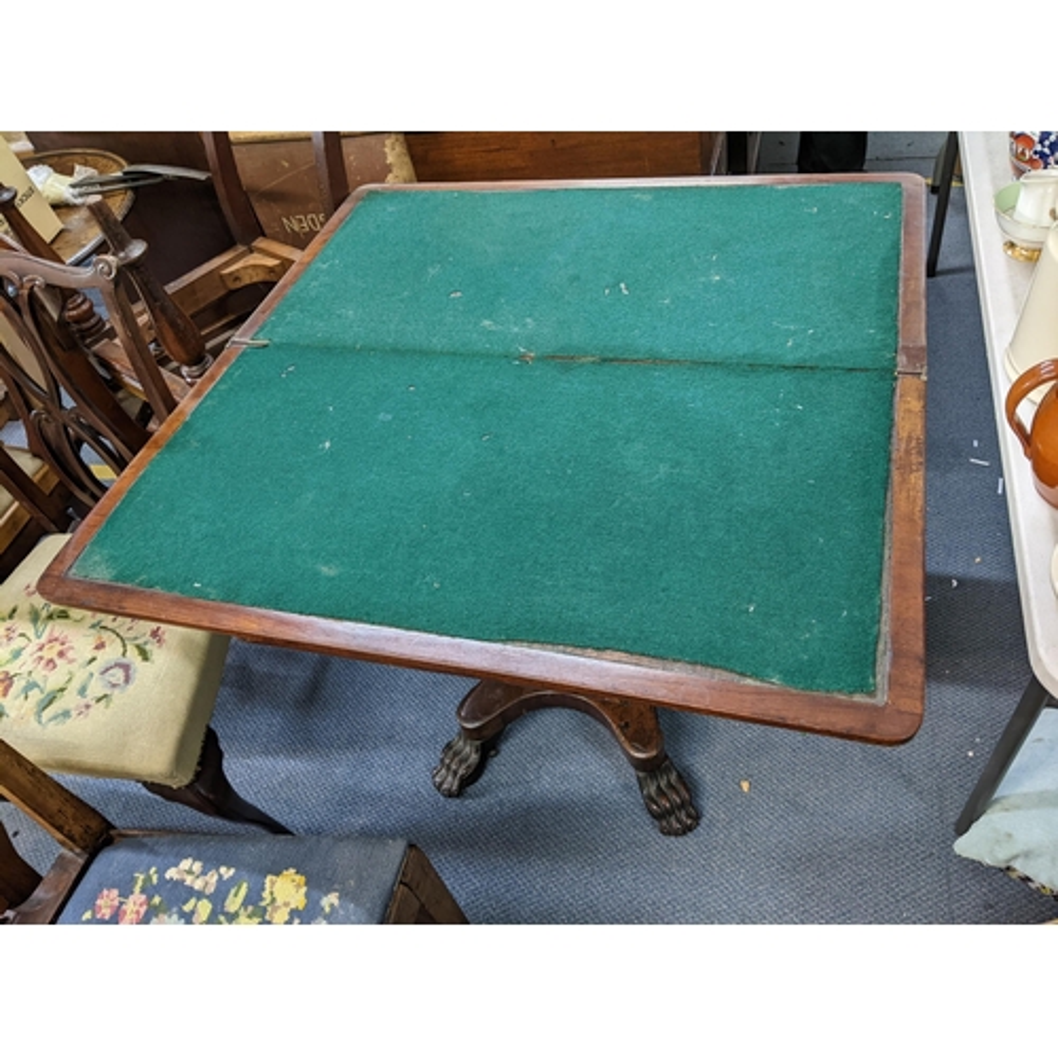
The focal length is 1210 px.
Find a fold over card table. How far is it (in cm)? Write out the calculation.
Location: (563, 460)
Opposite edges: (94, 511), (919, 434)
Apparent size = √((919 − 94)² + (511 − 434)²) = 829 px
Real size ≈ 93.9 cm
Distance = focal length × real size ÷ apparent size = 1210 × 93.9 ÷ 829 = 137.1 cm
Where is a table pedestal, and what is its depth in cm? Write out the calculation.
Location: (606, 709)
Opposite edges: (458, 718), (686, 783)
Apparent size = √((686 − 458)² + (783 − 718)²) = 237 px
Real size ≈ 32.9 cm
Distance = focal length × real size ÷ apparent size = 1210 × 32.9 ÷ 237 = 168.0 cm
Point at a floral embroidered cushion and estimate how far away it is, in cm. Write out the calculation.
Location: (238, 881)
Opposite edges: (77, 889), (398, 872)
Apparent size = √((398 − 77)² + (889 − 872)²) = 321 px
Real size ≈ 35.8 cm
Distance = focal length × real size ÷ apparent size = 1210 × 35.8 ÷ 321 = 134.9 cm
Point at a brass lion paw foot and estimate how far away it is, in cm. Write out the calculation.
Location: (462, 764)
Opposite edges: (439, 792), (487, 739)
Apparent size = √((487 − 439)² + (792 − 739)²) = 72 px
Real size ≈ 10.5 cm
Distance = focal length × real size ÷ apparent size = 1210 × 10.5 ÷ 72 = 176.5 cm
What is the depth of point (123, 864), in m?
1.387
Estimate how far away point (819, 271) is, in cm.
153.4
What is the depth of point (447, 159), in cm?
241.7
